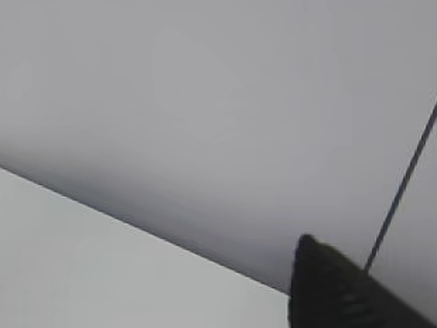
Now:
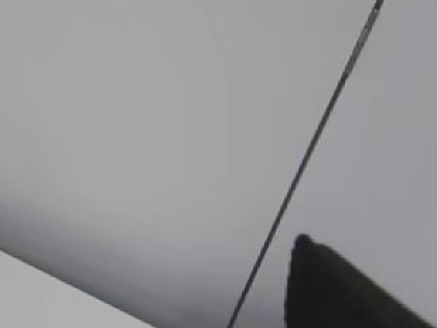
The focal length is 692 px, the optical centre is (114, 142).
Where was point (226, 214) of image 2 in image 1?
[348, 163]
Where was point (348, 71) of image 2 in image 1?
out of view
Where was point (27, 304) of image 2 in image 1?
[136, 267]
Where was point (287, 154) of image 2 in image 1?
[418, 92]
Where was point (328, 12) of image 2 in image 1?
out of view
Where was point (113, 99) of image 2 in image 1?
[215, 46]
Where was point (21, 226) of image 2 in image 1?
[125, 188]
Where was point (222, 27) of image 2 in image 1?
out of view
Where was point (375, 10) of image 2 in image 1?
out of view
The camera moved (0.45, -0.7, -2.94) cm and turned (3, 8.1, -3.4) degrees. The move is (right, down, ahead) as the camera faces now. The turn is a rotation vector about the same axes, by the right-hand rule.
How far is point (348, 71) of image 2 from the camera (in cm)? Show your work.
Same point in image 1: out of view, so can't triangulate
Depth by eye ≈ 41.5 cm
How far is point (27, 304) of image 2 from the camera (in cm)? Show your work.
Same point in image 1: (136, 267)
Lens distortion: small
Corrected for the turn = (136, 267) rotated by (-3, -8.1, 3.4) degrees = (29, 304)
Parallax in x = 29 - 27 = 2 px, too small to triangulate
Depth by eye ≈ 54.1 cm
